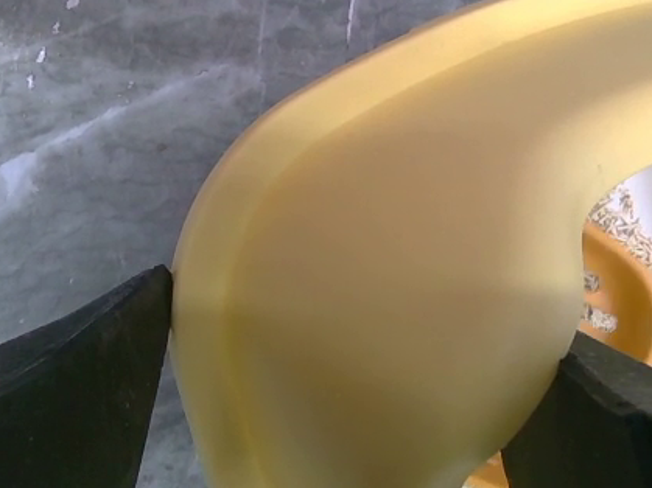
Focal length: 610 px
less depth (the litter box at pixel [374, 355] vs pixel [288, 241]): the litter box at pixel [374, 355]
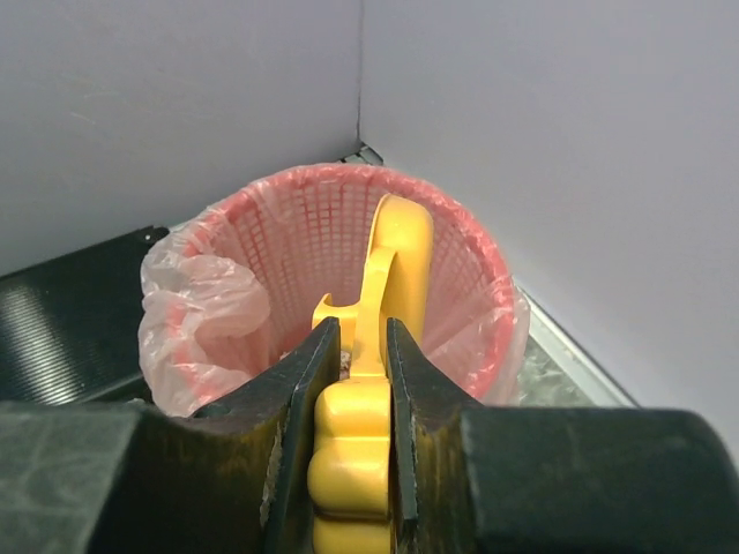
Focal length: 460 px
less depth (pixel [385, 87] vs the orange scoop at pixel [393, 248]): the orange scoop at pixel [393, 248]
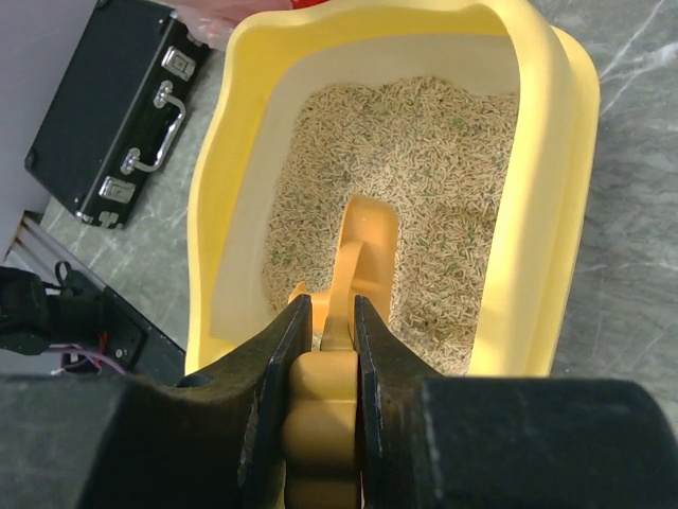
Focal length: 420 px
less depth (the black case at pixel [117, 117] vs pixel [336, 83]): pixel [336, 83]
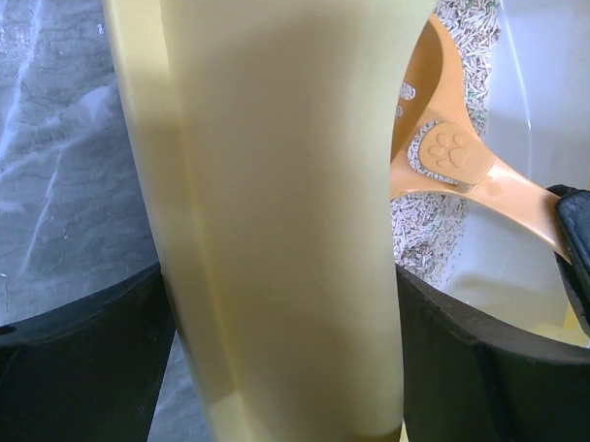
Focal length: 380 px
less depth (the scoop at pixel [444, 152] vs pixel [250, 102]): pixel [250, 102]
